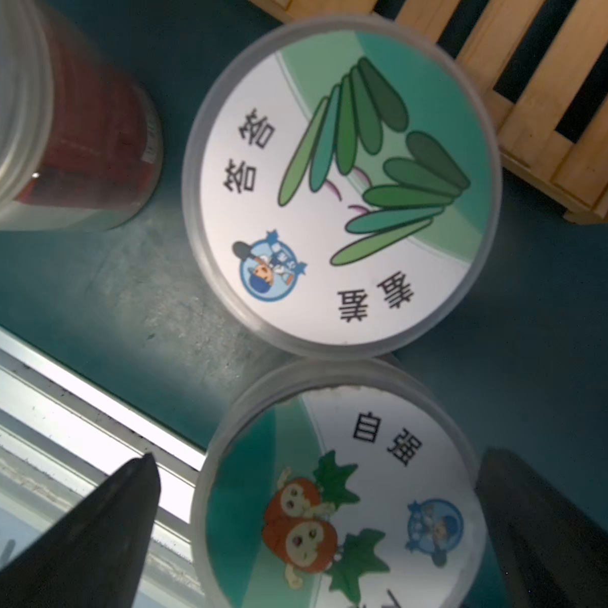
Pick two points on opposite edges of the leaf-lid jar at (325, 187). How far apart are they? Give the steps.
Real size ≈ 8.5 cm
Edges: (182, 192), (500, 181)
Size in the image = √((500 - 182)² + (192 - 181)²) = 318 px
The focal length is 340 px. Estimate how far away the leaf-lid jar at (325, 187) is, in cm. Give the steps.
Depth = focal length × real size / size in the image = 340 × 8.5 / 318 = 9.1 cm
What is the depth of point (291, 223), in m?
0.09
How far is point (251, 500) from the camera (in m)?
0.09
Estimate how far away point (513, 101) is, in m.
0.16
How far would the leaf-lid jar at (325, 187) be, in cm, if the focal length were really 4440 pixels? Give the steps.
Depth = focal length × real size / size in the image = 4440 × 8.5 / 318 = 118.7 cm
